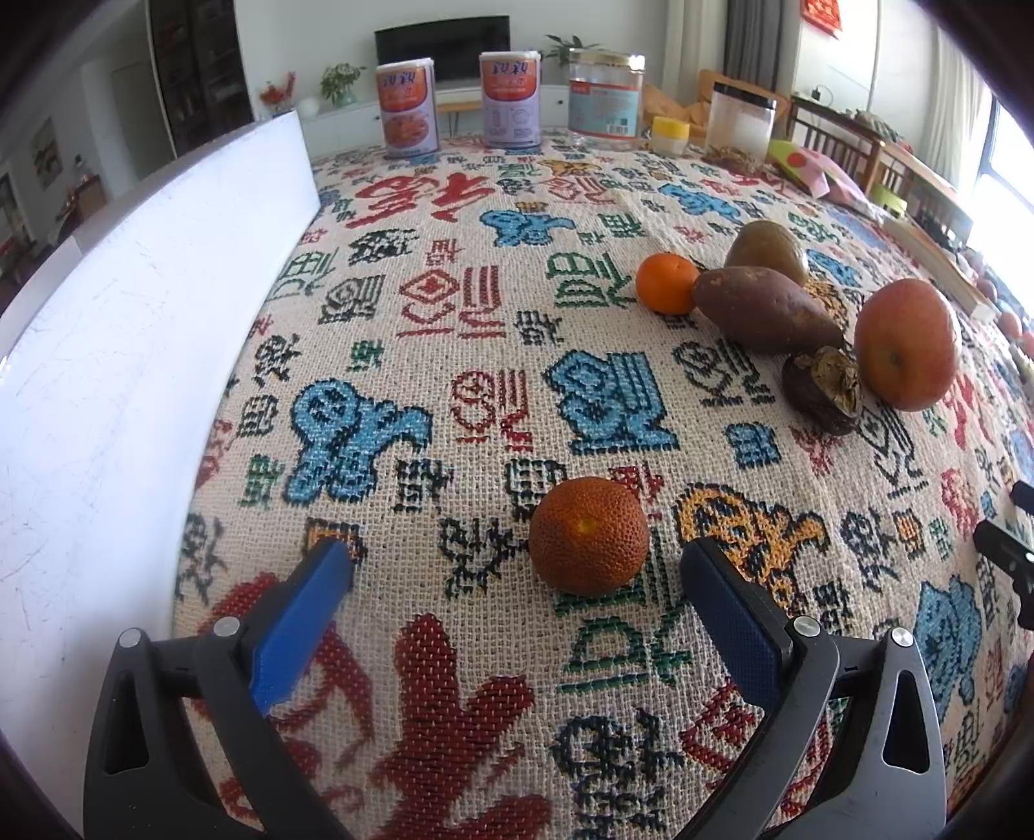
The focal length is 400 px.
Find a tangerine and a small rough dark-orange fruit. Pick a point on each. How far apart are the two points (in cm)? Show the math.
Tangerine: pixel (665, 278), depth: about 16.4 cm
Small rough dark-orange fruit: pixel (590, 537), depth: about 9.2 cm
Difference across the image: about 10.8 cm
Depth difference = 16.4 - 9.2 = 7.2 cm
Straight-line distance = sqrt(difference across the image^2 + depth difference^2) = sqrt(10.8^2 + 7.2^2) = 13.0 cm
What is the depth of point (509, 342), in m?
0.167
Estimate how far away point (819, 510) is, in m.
0.113
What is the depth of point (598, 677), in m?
0.091
